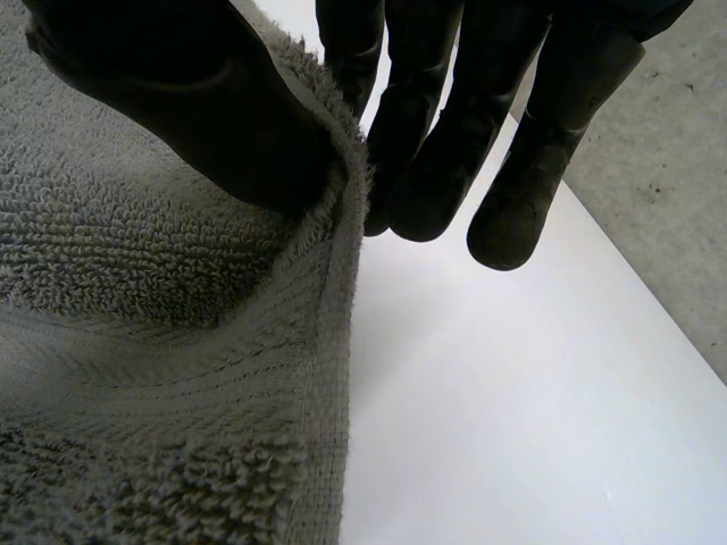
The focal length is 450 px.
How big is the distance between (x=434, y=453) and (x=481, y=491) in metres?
0.03

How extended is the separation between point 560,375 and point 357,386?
0.602 feet

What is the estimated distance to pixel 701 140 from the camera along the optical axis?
1.653 feet

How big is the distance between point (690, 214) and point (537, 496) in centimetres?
44.4

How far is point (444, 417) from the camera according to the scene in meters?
0.24

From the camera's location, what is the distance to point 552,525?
243 millimetres

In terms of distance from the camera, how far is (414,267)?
0.992ft

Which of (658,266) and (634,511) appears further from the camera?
(658,266)

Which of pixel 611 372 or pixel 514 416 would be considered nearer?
pixel 514 416

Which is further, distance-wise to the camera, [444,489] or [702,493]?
[702,493]

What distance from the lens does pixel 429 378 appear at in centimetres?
25.4

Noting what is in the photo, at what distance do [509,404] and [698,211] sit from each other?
41.4 centimetres

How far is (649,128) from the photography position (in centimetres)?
53.5

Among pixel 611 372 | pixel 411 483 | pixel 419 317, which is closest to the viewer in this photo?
pixel 411 483

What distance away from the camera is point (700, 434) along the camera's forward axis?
1.363 ft

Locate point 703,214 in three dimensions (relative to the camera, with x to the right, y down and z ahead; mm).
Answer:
(400, -64, 515)

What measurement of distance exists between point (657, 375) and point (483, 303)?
0.24 m

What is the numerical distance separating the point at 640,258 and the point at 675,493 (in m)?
0.32

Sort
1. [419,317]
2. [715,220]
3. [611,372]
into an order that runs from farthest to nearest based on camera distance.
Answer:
1. [715,220]
2. [611,372]
3. [419,317]

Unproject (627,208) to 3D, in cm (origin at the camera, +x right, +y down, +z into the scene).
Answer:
(34.1, -7.7, 56.6)

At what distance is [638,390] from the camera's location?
0.39m

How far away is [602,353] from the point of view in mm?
389

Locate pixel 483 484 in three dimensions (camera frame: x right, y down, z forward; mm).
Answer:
(65, 113, 232)
